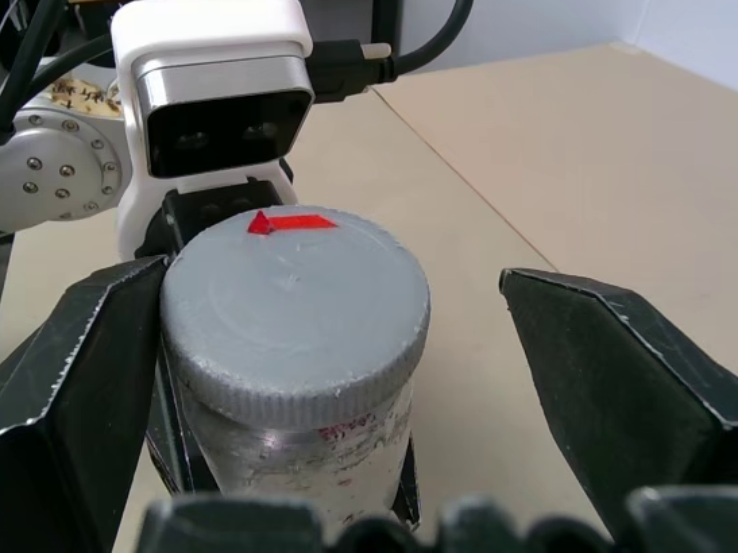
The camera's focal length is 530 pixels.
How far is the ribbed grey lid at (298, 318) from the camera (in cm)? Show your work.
Real span: about 4.4 cm
Edges: (163, 318), (428, 318)
Apparent span = 428 - 163 = 265 px
Distance from the camera = focal length * real span / apparent span = 530 * 4.4 / 265 = 8.8 cm
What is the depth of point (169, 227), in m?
0.148
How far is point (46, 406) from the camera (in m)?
0.057
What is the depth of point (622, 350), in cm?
6.9
